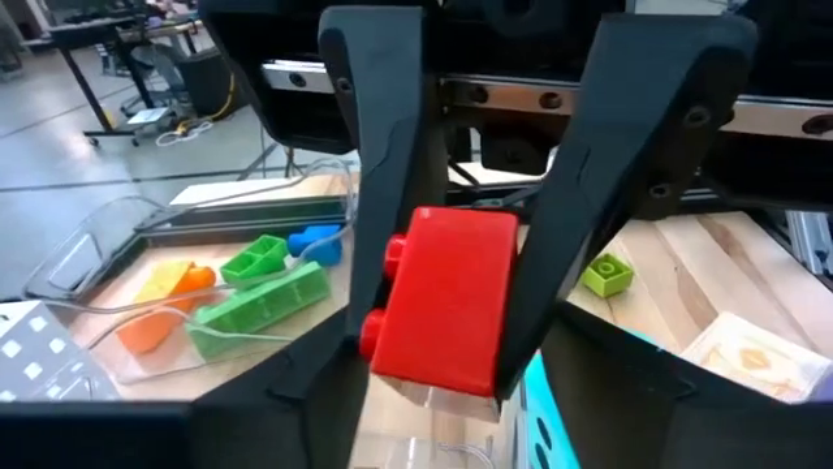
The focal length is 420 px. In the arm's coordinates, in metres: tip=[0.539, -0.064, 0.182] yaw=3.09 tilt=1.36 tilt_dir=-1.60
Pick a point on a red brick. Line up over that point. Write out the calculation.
Red brick: at (448, 300)
Going straight down, the gripper lands: below the picture
Error right in the picture ≈ -0.002 m
Error up in the picture ≈ -0.030 m, ignoring height (the point only appears above the landing spot because of the viewpoint)
Picture right, in the arm's axes = (cos(yaw), sin(yaw)) = (cos(3.09), sin(3.09)) = (-0.999, 0.052)
Picture up, in the arm's axes = (-sin(yaw), cos(yaw)) = (-0.052, -0.999)
Move = error right × picture right + error up × picture up = -0.002 × (-0.999, 0.052) + (-0.030) × (-0.052, -0.999) = (0.004, 0.030) m
New position = tip + move = (0.539, -0.064) + (0.004, 0.030) = (0.543, -0.034) m
Distance to move = √(0.004² + 0.030²) = 0.030 m
Lined up to begin with (within 0.02 m)? 0.030 ≥ 0.02, so no
